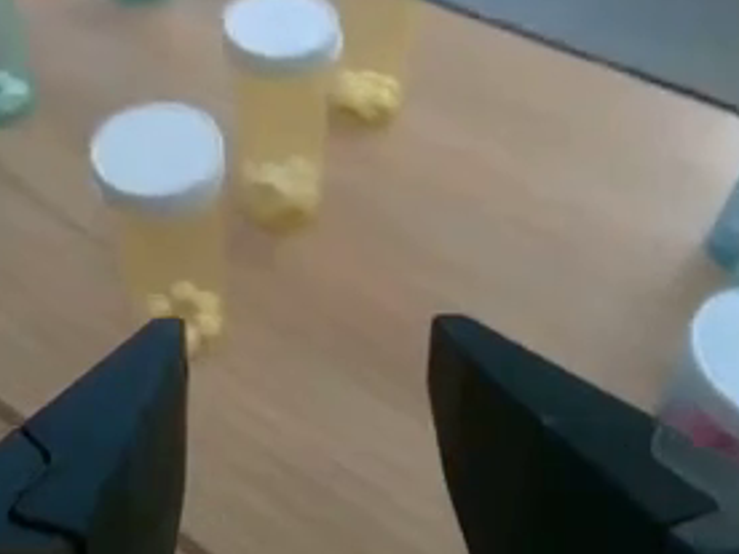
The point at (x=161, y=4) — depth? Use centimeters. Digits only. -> 29.6
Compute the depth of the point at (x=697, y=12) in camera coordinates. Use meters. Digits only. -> 2.026
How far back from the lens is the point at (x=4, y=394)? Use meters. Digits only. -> 0.197
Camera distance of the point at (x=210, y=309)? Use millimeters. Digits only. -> 206
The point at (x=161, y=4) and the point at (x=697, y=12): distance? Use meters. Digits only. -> 1.971
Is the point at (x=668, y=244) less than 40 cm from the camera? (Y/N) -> Y.
